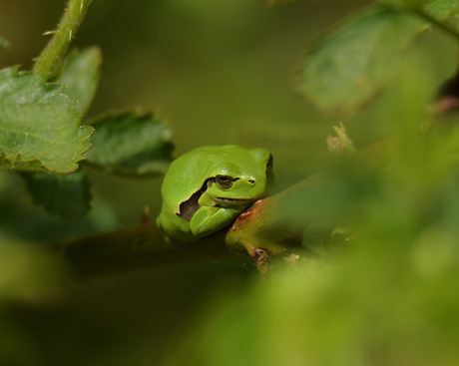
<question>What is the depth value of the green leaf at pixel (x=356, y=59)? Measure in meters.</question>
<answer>0.254 m</answer>
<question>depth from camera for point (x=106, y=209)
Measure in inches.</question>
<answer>11.4 in</answer>
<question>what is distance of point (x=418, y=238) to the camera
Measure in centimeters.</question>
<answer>15.1 cm</answer>
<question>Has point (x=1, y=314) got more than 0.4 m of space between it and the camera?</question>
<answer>No</answer>
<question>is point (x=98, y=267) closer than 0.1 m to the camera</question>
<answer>No</answer>
